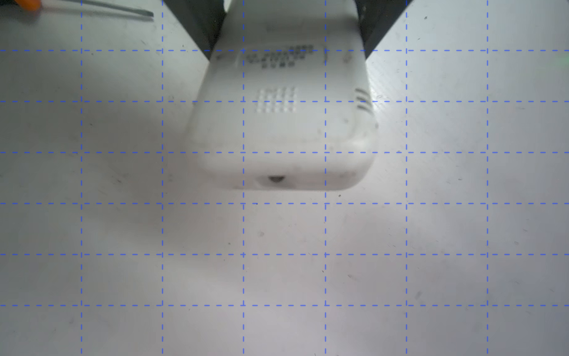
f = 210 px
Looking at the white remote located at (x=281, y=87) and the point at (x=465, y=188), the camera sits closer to the white remote located at (x=281, y=87).
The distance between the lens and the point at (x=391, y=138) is 0.206 m.
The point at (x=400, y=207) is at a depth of 0.216 m.
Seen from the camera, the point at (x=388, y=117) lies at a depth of 0.203 m.
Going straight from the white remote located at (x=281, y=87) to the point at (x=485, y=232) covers 0.305 m.
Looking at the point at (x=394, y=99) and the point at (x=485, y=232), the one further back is the point at (x=485, y=232).
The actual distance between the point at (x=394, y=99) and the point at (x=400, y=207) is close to 0.101 m.
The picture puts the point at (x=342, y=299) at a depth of 0.216 m.
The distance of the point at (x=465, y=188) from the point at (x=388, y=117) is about 0.119 m.
